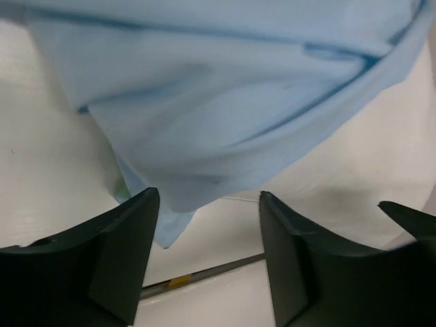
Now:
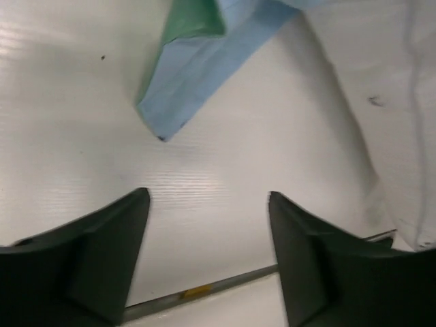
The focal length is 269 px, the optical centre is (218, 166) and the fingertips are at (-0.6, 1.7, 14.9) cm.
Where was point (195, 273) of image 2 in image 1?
[178, 264]
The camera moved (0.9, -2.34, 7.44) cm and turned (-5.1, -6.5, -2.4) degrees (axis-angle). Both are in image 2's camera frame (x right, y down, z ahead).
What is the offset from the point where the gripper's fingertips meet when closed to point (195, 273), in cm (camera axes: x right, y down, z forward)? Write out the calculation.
Match in image 1: (178, 264)
Lens distortion: small
With the camera's turn undone = (178, 264) rotated by (5.1, 6.5, 2.4) degrees = (206, 236)
Disparity in y = 236 − 273 = -37 px
Pixels from centre = 236 − 166 = 70 px
Depth = (focal length × move down − pixels from centre × move ahead) ÷ disparity = (269 × (-2.34) − 70 × 7.44) ÷ (-37) = (-629.46 − 520.8) ÷ (-37) = -1150.26 ÷ (-37) = 31.1 cm
Right of the camera = (x − centre x) × depth ÷ focal length = (195 − 218) × 31.1 ÷ 269 = -2.7 cm
Down from the camera = (y − centre y) × depth ÷ focal length = (273 − 166) × 31.1 ÷ 269 = 12.4 cm
From the fingertips = (right, down, depth) − fingertips = (-2.7, 12.4, 31.1) − (-0.6, 1.7, 14.9) = (-2.1, 10.7, 16.2) cm
Between the fingers? no
